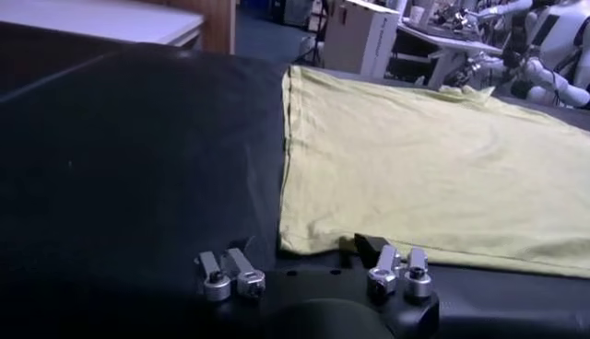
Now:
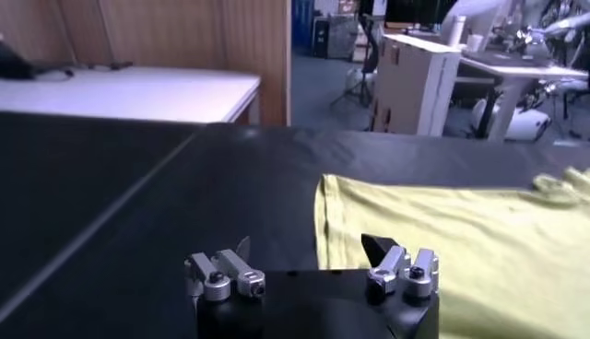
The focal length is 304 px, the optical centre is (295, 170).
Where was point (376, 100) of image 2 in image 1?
[323, 62]
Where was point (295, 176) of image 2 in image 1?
[223, 87]
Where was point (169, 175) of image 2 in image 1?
[93, 75]
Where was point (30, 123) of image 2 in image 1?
out of view
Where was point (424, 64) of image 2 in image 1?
[366, 22]
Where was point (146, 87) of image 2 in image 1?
[72, 6]
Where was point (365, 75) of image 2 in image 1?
[317, 42]
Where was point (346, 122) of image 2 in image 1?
hidden
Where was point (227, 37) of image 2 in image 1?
out of view
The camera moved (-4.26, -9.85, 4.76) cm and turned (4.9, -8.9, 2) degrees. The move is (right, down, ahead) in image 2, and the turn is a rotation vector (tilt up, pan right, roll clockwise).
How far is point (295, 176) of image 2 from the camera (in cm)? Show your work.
In image 1: (223, 87)
Lens distortion: small
Without the rotation = (223, 87) rotated by (-4.9, 8.9, -2) degrees = (270, 118)
Disparity in y = 118 - 176 = -58 px
Pixels from centre = 118 - 170 = -52 px
Depth = (focal length × move down - pixels from centre × move ahead) / disparity = (304 × (-9.85) - (-52) × 4.76) / (-58) = (-2994.4 - (-247.52)) / (-58) = -2746.88 / (-58) = 47.4 cm
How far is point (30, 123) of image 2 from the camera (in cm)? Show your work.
In image 1: out of view, so can't triangulate
Depth by eye ≈ 55.1 cm
